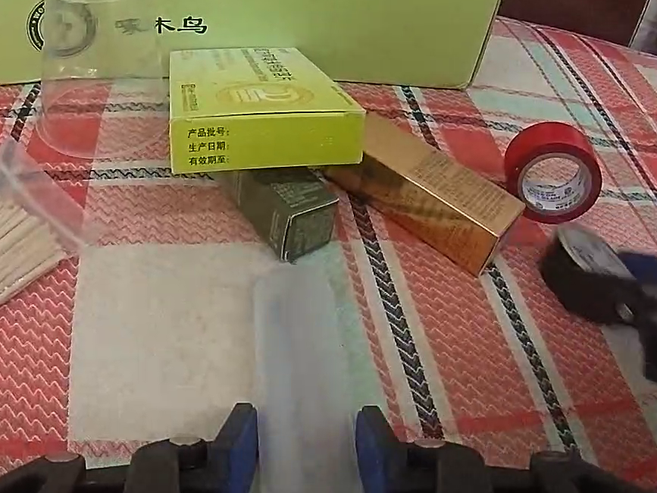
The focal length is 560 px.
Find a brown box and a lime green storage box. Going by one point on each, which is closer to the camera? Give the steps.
Brown box: pixel (448, 205), depth ≈ 21.3 cm
Lime green storage box: pixel (376, 10), depth ≈ 26.8 cm
Comparison: 21.3 < 26.8
Closer to the camera: brown box
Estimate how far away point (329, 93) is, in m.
0.204
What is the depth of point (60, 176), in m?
0.224
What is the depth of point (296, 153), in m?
0.189
